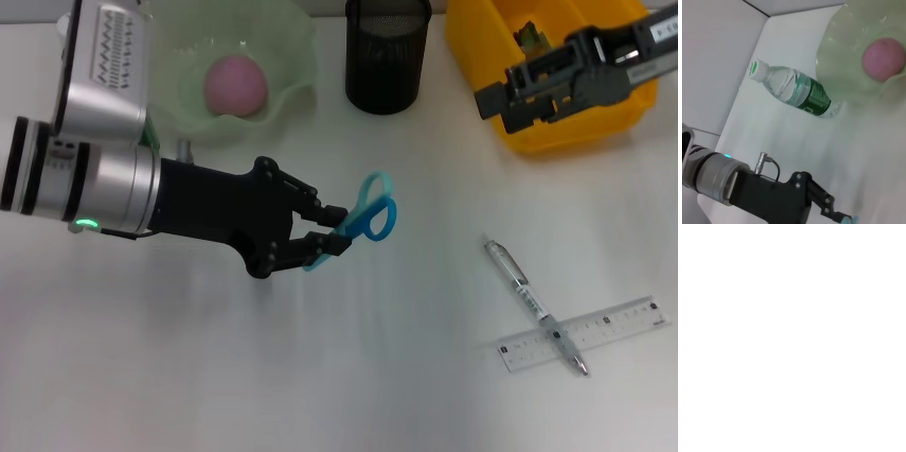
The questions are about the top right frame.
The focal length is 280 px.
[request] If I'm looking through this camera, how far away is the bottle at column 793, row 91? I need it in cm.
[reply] Approx. 45.4 centimeters.
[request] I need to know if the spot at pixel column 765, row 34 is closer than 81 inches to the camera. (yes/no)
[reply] Yes.
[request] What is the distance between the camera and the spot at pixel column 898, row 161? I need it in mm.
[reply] Approx. 394 millimeters.
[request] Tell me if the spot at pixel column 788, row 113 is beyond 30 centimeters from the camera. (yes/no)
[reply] Yes.
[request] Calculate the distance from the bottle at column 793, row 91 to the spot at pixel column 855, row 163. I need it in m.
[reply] Approx. 0.153 meters.
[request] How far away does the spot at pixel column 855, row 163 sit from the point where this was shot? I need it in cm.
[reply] Approx. 44.9 centimeters.
